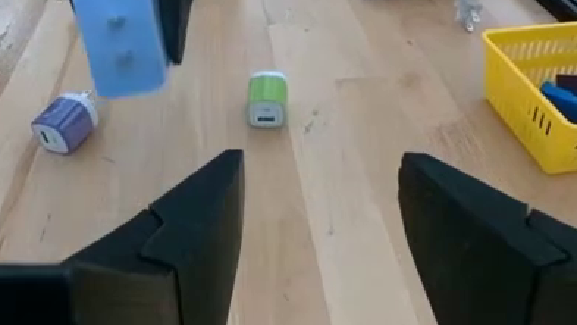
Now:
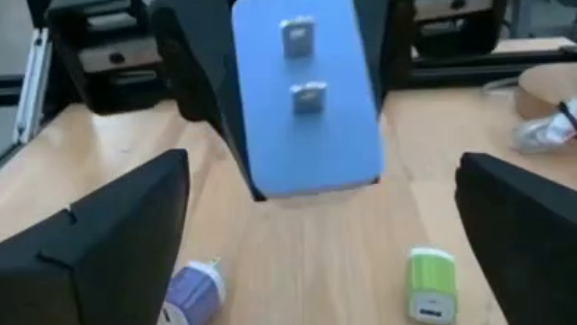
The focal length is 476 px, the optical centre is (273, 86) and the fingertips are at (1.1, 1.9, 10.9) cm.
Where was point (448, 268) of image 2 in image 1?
[282, 85]
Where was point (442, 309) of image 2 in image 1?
[275, 115]
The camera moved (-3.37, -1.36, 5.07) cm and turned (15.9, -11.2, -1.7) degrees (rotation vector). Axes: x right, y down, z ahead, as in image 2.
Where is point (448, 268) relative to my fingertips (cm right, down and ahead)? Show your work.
In image 1: (282, 85)
Lens distortion: small
With the camera's turn undone = (282, 85) rotated by (-15.9, 11.2, 1.7) degrees = (377, 224)
Parallax in x = 377 - 448 = -71 px
Pixels from centre = 377 - 273 = 104 px
Depth = (focal length × move right - pixels from centre × move ahead) / parallax = (476 × (-3.37) - 104 × 5.07) / (-71) = (-1604.12 - 527.28) / (-71) = -2131.4 / (-71) = 30.0 cm
Right of the camera = (x - centre x) × depth / focal length = (448 - 273) × 30.0 / 476 = 11.0 cm
Down from the camera = (y - centre y) × depth / focal length = (268 - 86) × 30.0 / 476 = 11.5 cm
Offset = (right, down, depth) - fingertips = (11.0, 11.5, 30.0) - (1.1, 1.9, 10.9) = (9.9, 9.6, 19.1) cm
Between the fingers? no
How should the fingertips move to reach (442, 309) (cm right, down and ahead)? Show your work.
In image 1: (275, 115)
Lens distortion: small
With the camera's turn undone = (275, 115) rotated by (-15.9, 11.2, 1.7) degrees = (370, 258)
Parallax in x = 370 - 442 = -72 px
Pixels from centre = 370 - 273 = 97 px
Depth = (focal length × move right - pixels from centre × move ahead) / parallax = (476 × (-3.37) - 97 × 5.07) / (-72) = (-1604.12 - 491.79) / (-72) = -2095.91 / (-72) = 29.1 cm
Right of the camera ≈ 10.4 cm
Down from the camera ≈ 13.7 cm
Offset = (right, down, depth) - fingertips = (10.4, 13.7, 29.1) - (1.1, 1.9, 10.9) = (9.3, 11.8, 18.2) cm
Between the fingers? no
